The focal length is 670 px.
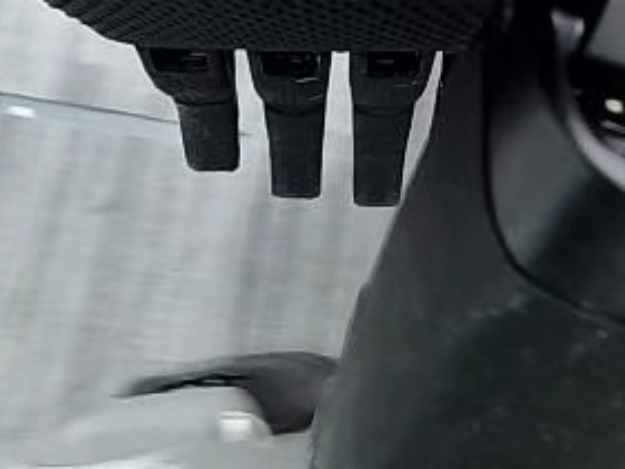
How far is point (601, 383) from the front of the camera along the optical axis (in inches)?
2.99

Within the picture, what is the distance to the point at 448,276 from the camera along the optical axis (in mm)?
79

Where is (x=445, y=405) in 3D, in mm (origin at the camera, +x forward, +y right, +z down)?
(87, 17, 21)

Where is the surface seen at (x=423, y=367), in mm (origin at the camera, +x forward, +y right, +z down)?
(87, 14, 17)

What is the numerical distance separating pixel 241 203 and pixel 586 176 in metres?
0.540

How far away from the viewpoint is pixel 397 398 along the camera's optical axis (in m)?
0.094

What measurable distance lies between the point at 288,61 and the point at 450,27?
0.043 m

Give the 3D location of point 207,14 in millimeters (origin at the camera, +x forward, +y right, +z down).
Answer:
(77, -12, -26)

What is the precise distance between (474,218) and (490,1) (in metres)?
0.023

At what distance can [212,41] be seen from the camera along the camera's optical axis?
0.277 feet

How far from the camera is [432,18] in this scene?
73 mm

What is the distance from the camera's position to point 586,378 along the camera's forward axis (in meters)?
0.076

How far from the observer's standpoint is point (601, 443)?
83 mm

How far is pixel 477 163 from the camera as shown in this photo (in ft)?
0.233

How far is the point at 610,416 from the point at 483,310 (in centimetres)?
2.1

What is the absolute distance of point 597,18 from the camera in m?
0.059
